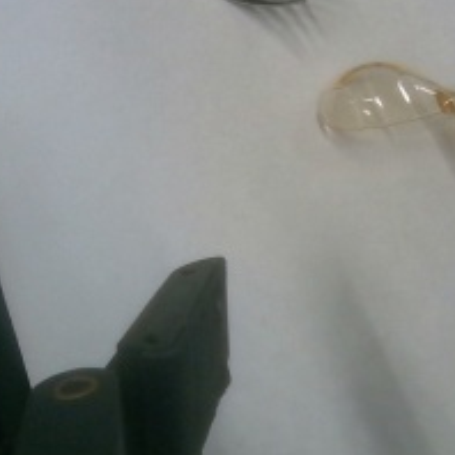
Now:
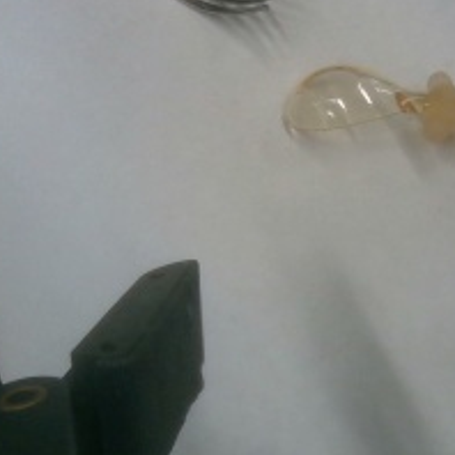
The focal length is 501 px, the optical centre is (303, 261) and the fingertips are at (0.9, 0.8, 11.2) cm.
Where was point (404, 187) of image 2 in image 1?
[442, 190]
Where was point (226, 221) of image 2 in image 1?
[256, 220]
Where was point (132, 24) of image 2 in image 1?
[163, 14]
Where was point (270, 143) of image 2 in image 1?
[303, 141]
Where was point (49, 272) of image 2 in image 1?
[76, 268]
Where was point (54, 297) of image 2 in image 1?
[80, 294]
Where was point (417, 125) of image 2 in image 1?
out of view
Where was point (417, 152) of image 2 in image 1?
out of view
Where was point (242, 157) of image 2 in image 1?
[275, 155]
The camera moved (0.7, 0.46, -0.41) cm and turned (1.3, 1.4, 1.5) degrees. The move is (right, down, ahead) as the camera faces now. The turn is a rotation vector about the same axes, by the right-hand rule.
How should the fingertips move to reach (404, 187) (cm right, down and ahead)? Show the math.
In image 1: (442, 190)
Lens distortion: small
With the camera's turn undone = (442, 190) rotated by (-1.3, -1.4, -1.5) degrees = (427, 199)
Shift in x = 427 - 404 = 23 px
Pixels from centre = 427 - 303 = 124 px
Depth = (focal length * move right - pixels from centre * move ahead) / shift = (501 * 0.7 - 124 * (-0.41)) / 23 = (350.7 - (-50.84)) / 23 = 401.54 / 23 = 17.5 cm
Right of the camera = (x - centre x) * depth / focal length = (404 - 303) * 17.5 / 501 = 3.5 cm
Down from the camera = (y - centre y) * depth / focal length = (187 - 261) * 17.5 / 501 = -2.6 cm
From the fingertips = (right, down, depth) - fingertips = (3.5, -2.6, 17.5) - (0.9, 0.8, 11.2) = (2.6, -3.4, 6.3) cm
Between the fingers? no
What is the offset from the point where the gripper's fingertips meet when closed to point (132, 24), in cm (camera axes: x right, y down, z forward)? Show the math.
In image 1: (163, 14)
Lens distortion: small, but there's too little parallax to triangulate reliably
Estimated depth: about 19.3 cm
Right of the camera = (x - centre x) * depth / focal length = (132 - 303) * 19.3 / 501 = -6.6 cm
Down from the camera = (y - centre y) * depth / focal length = (24 - 261) * 19.3 / 501 = -9.1 cm
From the fingertips = (right, down, depth) - fingertips = (-6.6, -9.1, 19.3) - (0.9, 0.8, 11.2) = (-7.5, -9.9, 8.1) cm
Between the fingers? no
